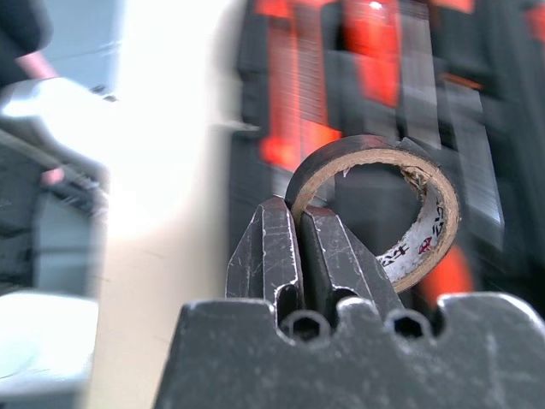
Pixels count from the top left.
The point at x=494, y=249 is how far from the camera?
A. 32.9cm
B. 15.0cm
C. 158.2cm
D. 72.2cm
B. 15.0cm
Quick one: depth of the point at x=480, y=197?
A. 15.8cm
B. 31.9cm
A. 15.8cm
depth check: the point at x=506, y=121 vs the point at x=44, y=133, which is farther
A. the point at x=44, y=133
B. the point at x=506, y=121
A. the point at x=44, y=133
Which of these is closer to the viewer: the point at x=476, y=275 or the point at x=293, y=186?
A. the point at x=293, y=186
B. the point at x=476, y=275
A. the point at x=293, y=186
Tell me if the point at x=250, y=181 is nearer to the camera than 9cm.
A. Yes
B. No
B. No
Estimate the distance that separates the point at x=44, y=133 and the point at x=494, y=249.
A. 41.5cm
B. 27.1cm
A. 41.5cm
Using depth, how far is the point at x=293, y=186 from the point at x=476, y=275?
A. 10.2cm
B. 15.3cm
A. 10.2cm
